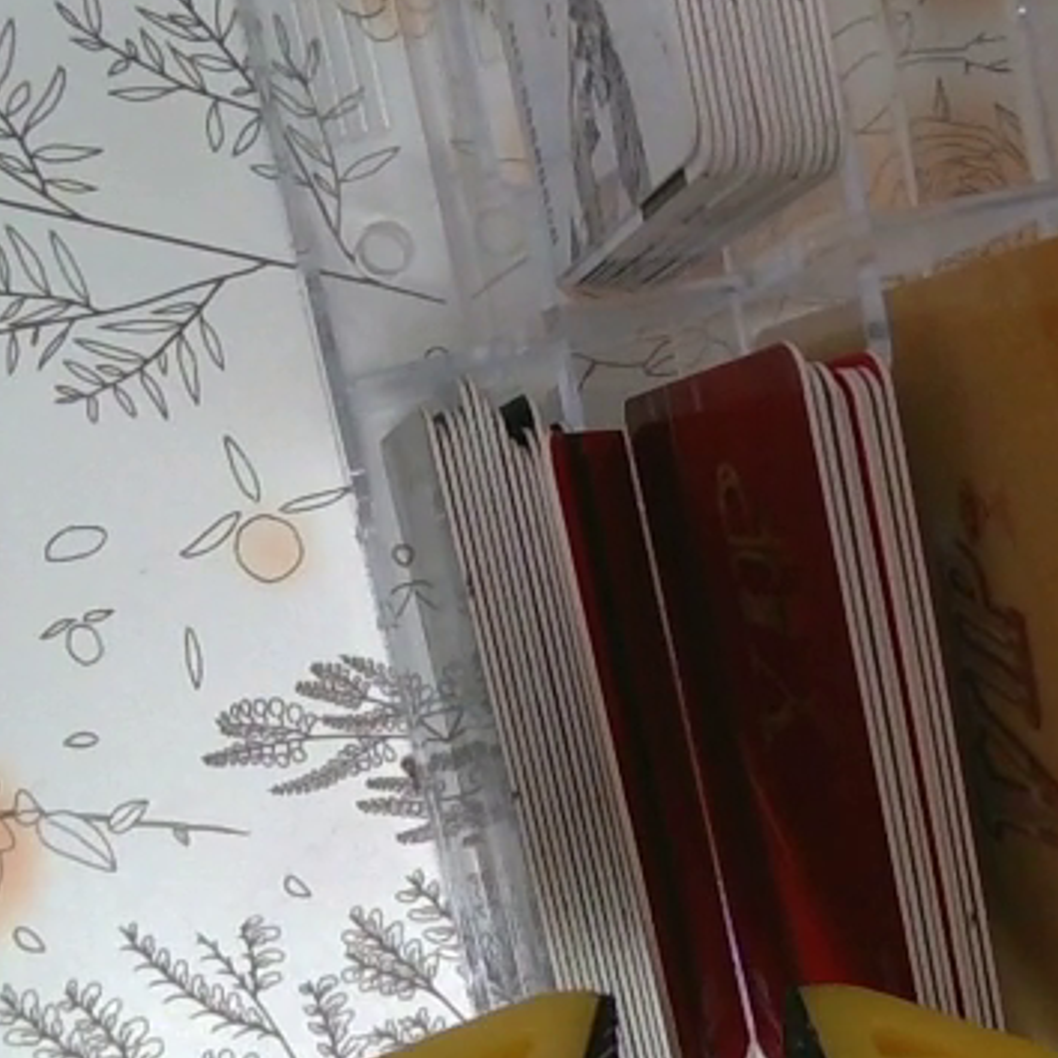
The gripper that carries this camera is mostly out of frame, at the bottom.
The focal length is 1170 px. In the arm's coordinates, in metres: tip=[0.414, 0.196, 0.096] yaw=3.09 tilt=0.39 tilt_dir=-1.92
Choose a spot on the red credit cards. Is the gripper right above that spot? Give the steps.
Red credit cards: at (766, 685)
Where the gripper would land: (670, 939)
Offset right in the picture ≈ 0.009 m
Offset up in the picture ≈ 0.025 m
Picture right, in the arm's axes = (cos(yaw), sin(yaw)) = (cos(3.09), sin(3.09)) = (-0.999, 0.052)
Picture up, in the arm's axes = (-sin(yaw), cos(yaw)) = (-0.052, -0.999)
Move = offset right × picture right + offset up × picture up = 0.009 × (-0.999, 0.052) + 0.025 × (-0.052, -0.999) = (-0.010, -0.025) m
Target = tip + move = (0.414, 0.196) + (-0.010, -0.025) = (0.404, 0.171) m
Distance to move = √((-0.010)² + (-0.025)²) = 0.027 m
Lined up (within 0.02 m)? 0.027 ≥ 0.02, so no
